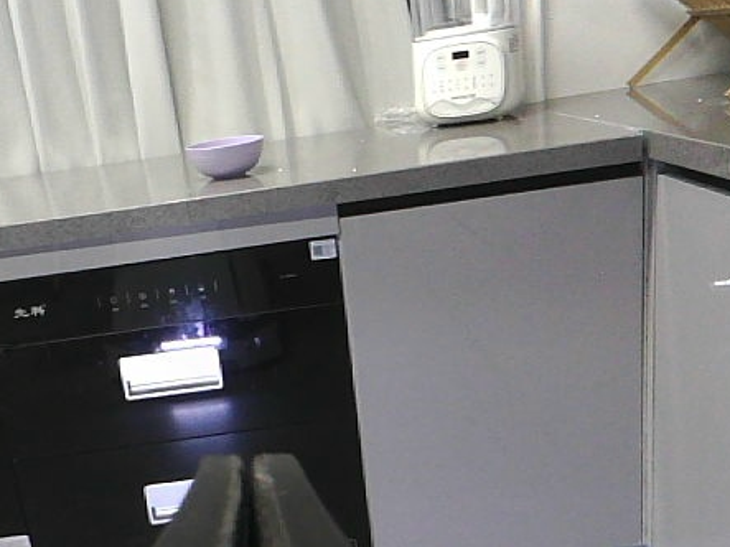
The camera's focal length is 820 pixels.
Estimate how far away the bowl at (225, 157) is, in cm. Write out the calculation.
Physical span: about 11.0 cm
Edge pixels: (193, 162), (260, 153)
Span in the image = sqrt((260 - 193)^2 + (162 - 153)^2) = 68 px
Depth = focal length * physical span / span in the image = 820 * 11.0 / 68 = 132.6 cm
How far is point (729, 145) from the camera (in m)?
0.998
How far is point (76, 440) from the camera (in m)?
1.369
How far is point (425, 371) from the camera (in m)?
1.327
